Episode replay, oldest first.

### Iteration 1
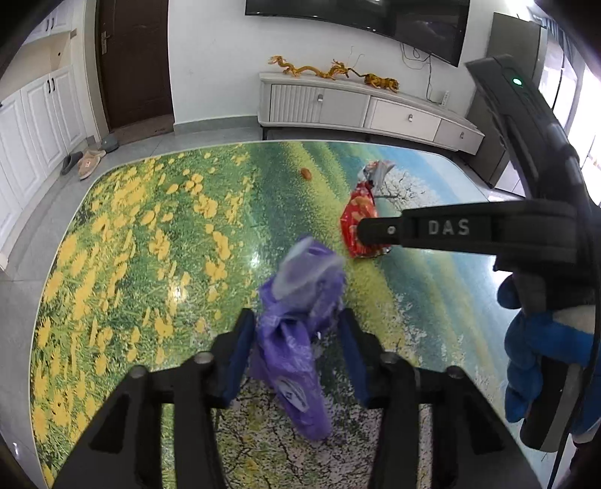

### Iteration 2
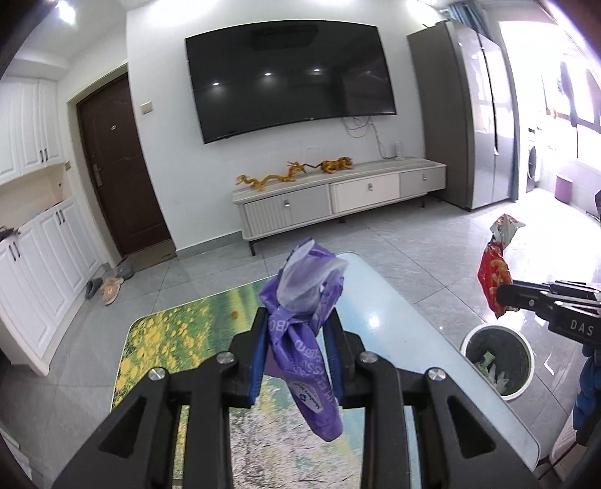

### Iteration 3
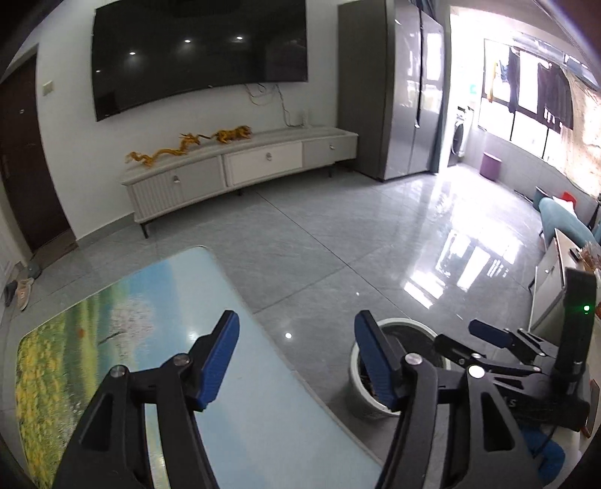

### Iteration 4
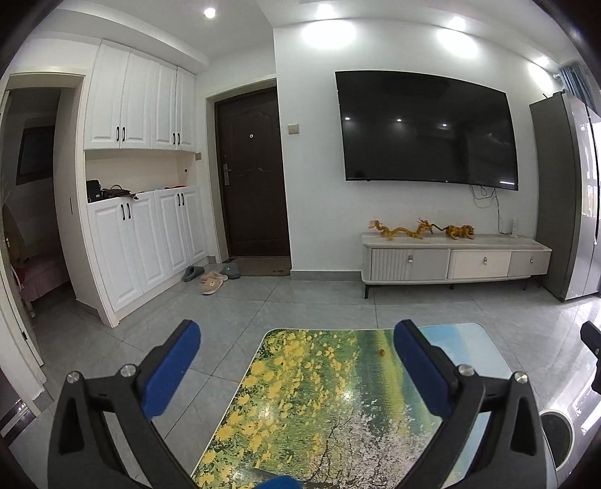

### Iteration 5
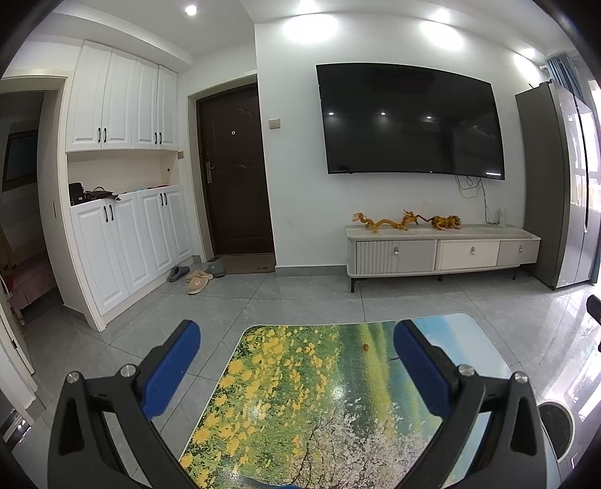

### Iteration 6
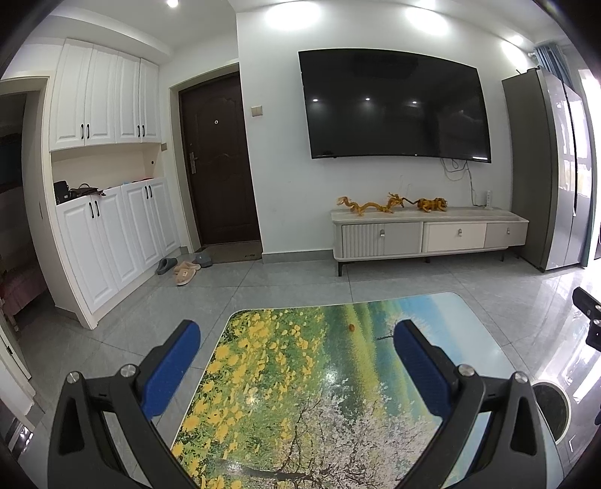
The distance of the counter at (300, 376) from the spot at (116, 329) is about 1.566 m.
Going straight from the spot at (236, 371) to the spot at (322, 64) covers 1.875 m.
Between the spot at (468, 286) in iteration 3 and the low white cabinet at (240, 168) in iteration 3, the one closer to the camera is the spot at (468, 286) in iteration 3.
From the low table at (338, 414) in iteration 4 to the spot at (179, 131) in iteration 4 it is 2.654 m.
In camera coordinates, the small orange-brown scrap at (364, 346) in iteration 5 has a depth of 0.445 m.
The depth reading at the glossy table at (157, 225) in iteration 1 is 0.177 m.
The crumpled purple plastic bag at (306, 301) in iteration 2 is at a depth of 0.113 m.
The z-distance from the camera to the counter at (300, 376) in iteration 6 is 0.360 m.
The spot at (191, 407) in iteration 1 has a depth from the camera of 0.050 m.
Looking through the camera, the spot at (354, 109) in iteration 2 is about 1.540 m away.
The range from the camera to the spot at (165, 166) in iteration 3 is 1.127 m.
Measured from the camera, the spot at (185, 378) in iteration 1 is 0.061 m away.
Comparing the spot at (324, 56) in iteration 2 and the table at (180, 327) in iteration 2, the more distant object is the spot at (324, 56) in iteration 2.
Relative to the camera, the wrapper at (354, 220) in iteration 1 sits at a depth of 0.181 m.
